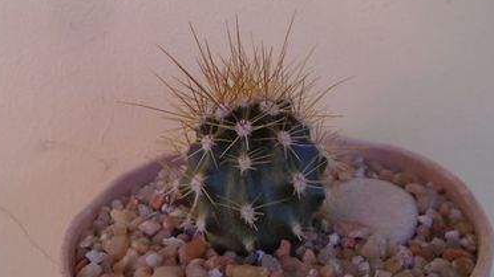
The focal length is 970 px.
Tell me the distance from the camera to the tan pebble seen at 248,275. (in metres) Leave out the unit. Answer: 0.266
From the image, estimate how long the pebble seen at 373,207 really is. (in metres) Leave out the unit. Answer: 0.028
